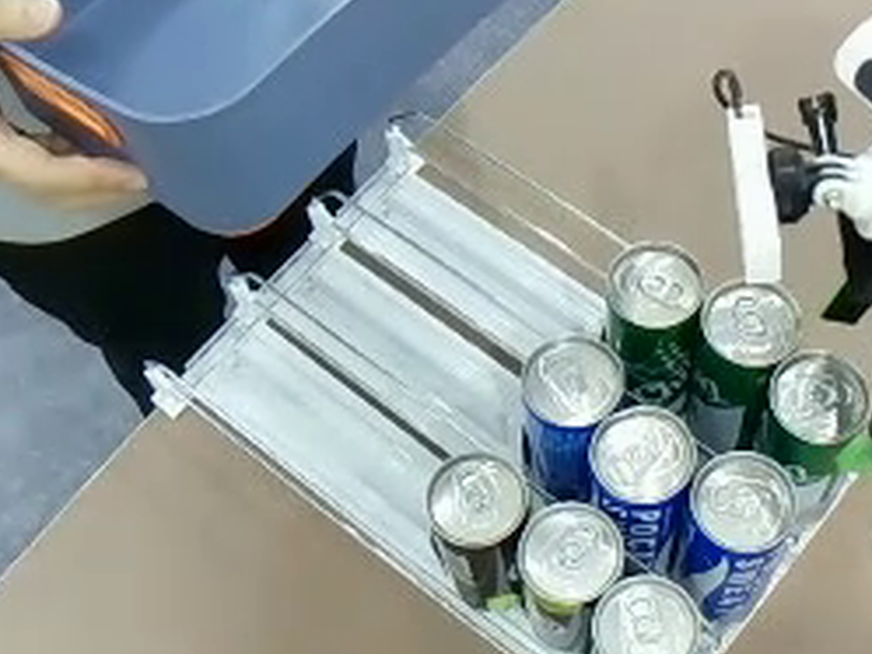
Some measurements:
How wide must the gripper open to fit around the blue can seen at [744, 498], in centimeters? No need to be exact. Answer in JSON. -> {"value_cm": 5}
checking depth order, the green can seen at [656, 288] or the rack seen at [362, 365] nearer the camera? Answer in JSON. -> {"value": "green can"}
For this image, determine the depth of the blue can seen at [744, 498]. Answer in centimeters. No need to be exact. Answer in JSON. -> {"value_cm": 60}
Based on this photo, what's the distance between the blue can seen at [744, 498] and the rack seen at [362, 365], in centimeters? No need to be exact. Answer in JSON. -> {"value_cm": 29}
